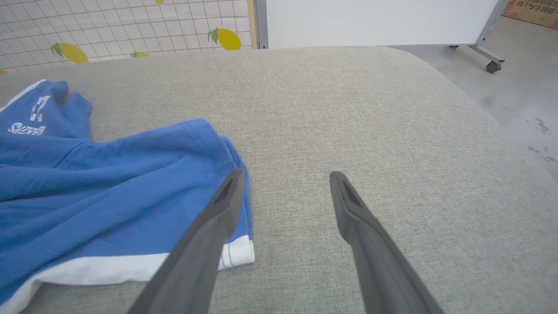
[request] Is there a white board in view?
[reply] yes
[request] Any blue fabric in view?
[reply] yes
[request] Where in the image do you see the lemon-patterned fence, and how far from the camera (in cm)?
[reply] (x=130, y=26), 72.8 centimeters
